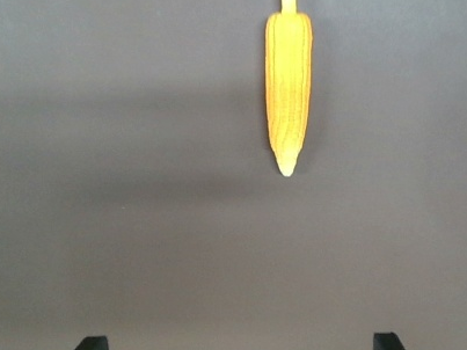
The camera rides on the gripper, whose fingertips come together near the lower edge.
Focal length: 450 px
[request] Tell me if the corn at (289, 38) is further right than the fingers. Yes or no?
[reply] Yes
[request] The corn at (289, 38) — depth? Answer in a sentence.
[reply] The corn at (289, 38) has a depth from the camera of 46.0 cm.
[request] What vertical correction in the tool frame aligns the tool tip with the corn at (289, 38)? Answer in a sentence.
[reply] Seen from the wrist camera, the corn at (289, 38) sits off the gripper axis vertically, at 16.6 cm up.
